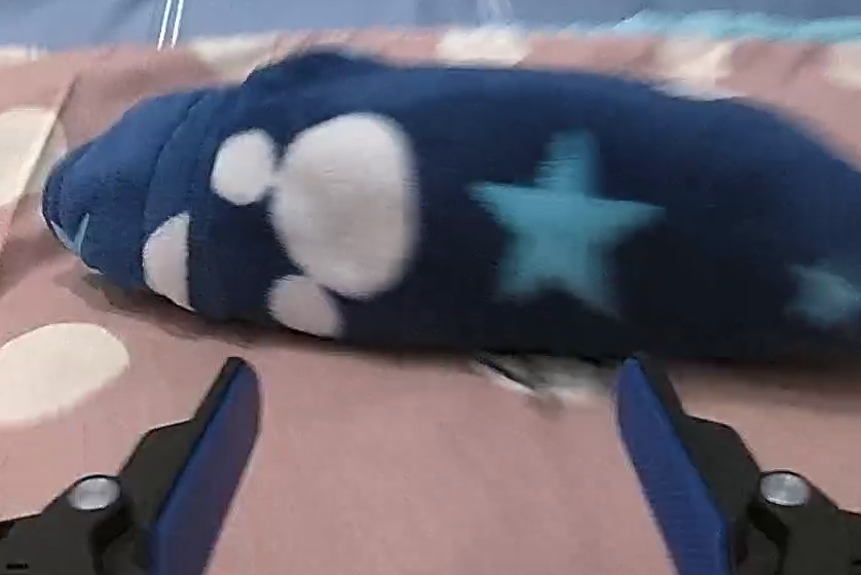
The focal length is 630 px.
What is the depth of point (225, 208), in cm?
23.4
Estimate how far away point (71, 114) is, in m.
0.341
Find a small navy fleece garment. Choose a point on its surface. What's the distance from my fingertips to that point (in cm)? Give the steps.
Where the fingertips would meet: at (444, 369), depth ≈ 13.1 cm
Small navy fleece garment: at (335, 195), depth ≈ 22.2 cm
Forward = object depth - fingertip depth = 22.2 - 13.1 = 9.1 cm
Right of the fingertips ≈ -3.9 cm
Down from the fingertips ≈ -3.8 cm
Total distance = √(forward² + right² + down²) = √(9.1² + (-3.9)² + (-3.8)²) = 10.6 cm
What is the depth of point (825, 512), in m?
0.067
